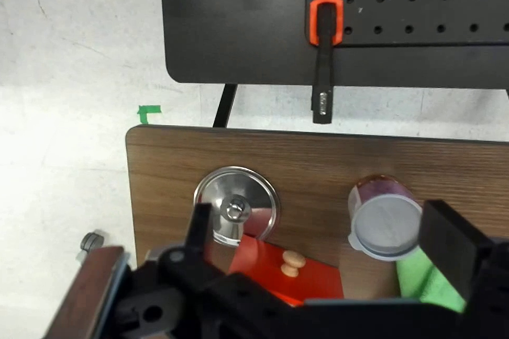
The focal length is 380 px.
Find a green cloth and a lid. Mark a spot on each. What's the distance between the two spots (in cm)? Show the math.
Green cloth: pixel (424, 283), depth ≈ 39.9 cm
Lid: pixel (240, 194), depth ≈ 41.3 cm
Gap across the image ≈ 21.2 cm
Depth gap = 41.3 − 39.9 = 1.4 cm
Total distance = √(gap across the image² + depth gap²) = √(21.2² + 1.4²) = 21.2 cm
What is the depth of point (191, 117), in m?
1.149
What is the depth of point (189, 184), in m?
0.429
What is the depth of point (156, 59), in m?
1.119
